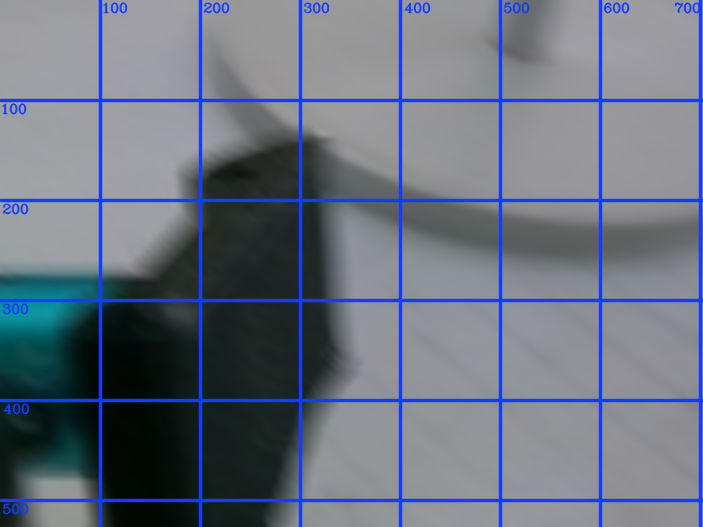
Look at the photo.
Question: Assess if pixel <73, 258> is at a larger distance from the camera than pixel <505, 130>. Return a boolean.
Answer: false

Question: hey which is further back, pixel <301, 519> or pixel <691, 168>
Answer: pixel <691, 168>

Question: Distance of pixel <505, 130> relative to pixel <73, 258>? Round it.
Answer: roughly 13 cm

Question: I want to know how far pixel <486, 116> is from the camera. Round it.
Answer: roughly 33 cm

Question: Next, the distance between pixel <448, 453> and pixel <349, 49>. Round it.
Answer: roughly 16 cm

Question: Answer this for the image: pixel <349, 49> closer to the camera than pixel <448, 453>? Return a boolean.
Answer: false

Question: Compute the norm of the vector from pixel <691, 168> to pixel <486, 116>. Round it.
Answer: roughly 7 cm

